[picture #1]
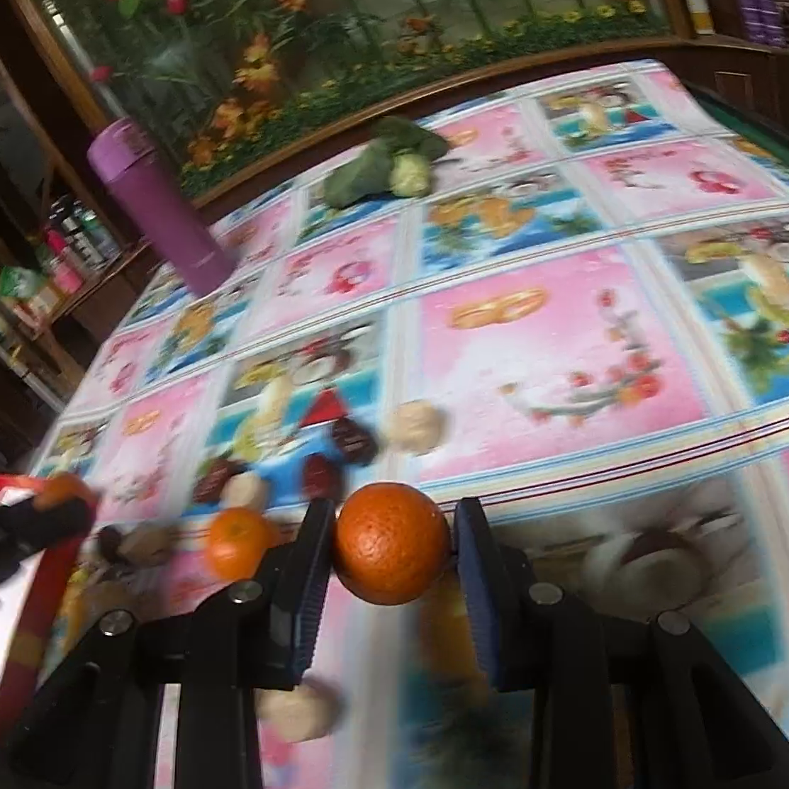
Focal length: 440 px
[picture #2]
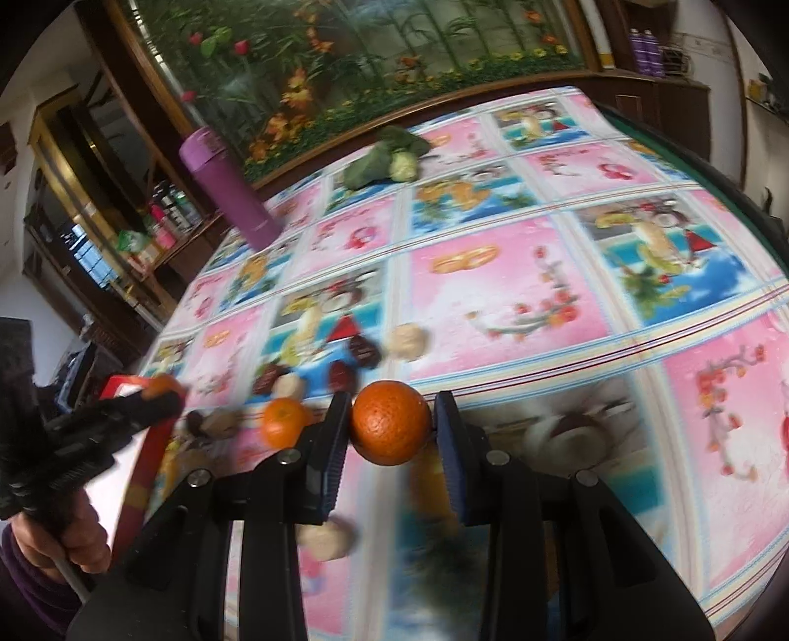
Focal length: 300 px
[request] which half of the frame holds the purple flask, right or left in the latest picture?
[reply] left
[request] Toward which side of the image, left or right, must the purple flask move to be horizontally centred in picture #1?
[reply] right
